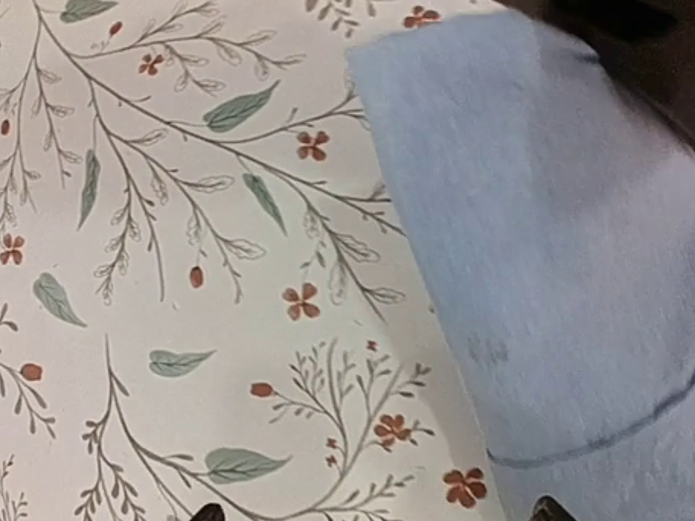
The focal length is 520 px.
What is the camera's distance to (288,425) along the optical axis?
0.603ft

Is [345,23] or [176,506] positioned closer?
[176,506]

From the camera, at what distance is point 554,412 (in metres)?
0.143

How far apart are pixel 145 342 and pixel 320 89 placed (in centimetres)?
12.4

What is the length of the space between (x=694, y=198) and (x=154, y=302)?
0.630ft

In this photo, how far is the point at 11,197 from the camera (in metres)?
0.202

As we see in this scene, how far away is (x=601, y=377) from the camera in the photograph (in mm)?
141

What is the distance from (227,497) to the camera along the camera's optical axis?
0.178 meters

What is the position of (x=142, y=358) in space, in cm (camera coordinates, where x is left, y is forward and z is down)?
(7.9, 18.9, 3.8)

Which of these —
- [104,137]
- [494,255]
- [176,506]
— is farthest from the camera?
[104,137]

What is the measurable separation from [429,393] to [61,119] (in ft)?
0.653

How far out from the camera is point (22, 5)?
224 millimetres

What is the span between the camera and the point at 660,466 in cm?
14.5

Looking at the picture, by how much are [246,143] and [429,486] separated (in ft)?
0.497

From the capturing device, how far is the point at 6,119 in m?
0.210

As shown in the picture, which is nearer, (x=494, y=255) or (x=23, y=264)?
(x=494, y=255)

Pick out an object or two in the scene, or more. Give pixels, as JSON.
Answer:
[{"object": "shirt", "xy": [598, 281]}]

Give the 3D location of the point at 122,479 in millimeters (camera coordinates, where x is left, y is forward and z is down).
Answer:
(89, 179, 85)
